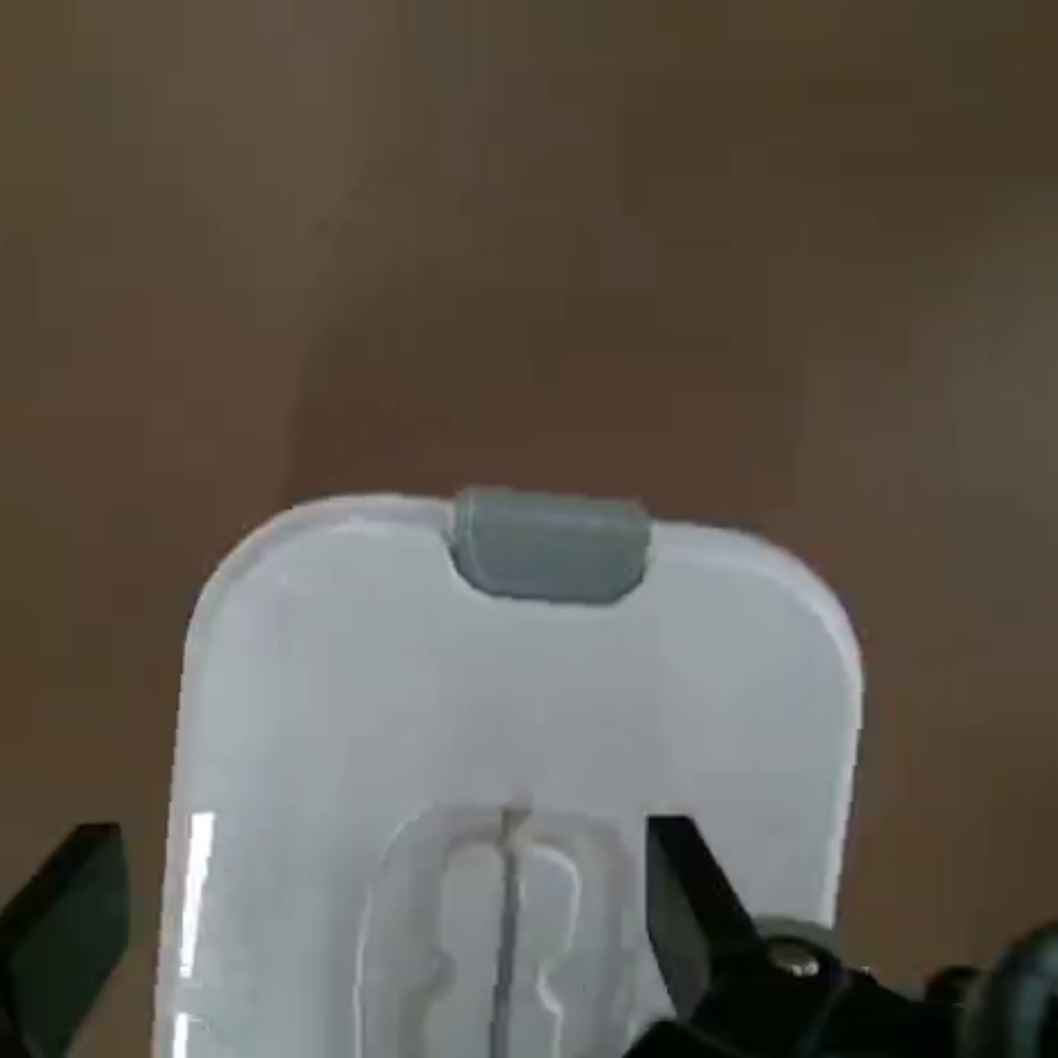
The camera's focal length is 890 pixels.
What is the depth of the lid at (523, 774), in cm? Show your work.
True span ≈ 23.4 cm
Edge pixels: (174, 774), (848, 774)
Span in pixels = 848 - 174 = 674 px
Distance from the camera = focal length × true span / span in pixels = 890 × 23.4 / 674 = 30.9 cm
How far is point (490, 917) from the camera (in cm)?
30.5
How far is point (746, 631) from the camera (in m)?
0.30
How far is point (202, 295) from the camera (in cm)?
43.2
